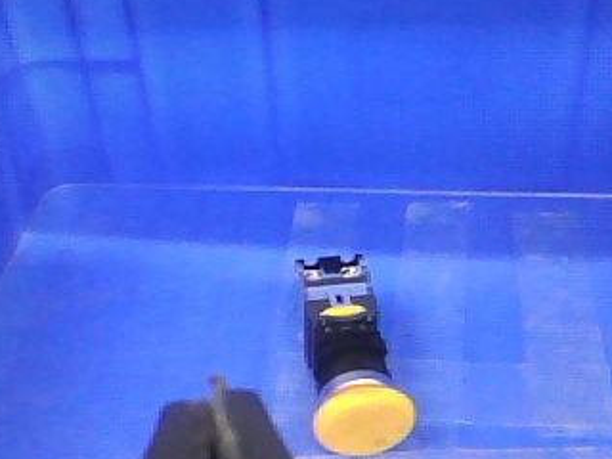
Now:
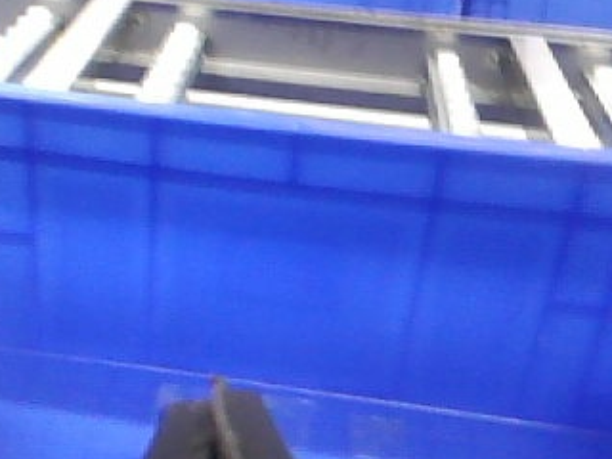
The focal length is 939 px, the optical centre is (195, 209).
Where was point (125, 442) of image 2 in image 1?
[263, 269]
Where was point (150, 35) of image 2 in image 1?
out of view
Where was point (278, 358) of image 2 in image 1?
[424, 162]
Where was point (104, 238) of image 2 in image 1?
[213, 52]
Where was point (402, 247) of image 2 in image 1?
[564, 14]
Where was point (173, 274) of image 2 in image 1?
[295, 83]
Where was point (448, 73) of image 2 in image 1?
out of view
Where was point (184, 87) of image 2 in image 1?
out of view
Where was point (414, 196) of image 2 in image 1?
out of view
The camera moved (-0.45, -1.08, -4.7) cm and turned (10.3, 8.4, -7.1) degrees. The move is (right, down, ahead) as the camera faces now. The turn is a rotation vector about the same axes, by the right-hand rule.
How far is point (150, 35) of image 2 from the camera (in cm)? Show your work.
In image 1: out of view, so can't triangulate
Estimated depth: about 113.4 cm
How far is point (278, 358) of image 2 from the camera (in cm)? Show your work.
In image 1: (424, 162)
Lens distortion: small
Without the rotation = (424, 162) rotated by (-10.3, -8.4, 7.1) degrees = (277, 350)
Disparity in y = 350 - 358 = -8 px, too small to triangulate
Estimated depth: about 51.3 cm
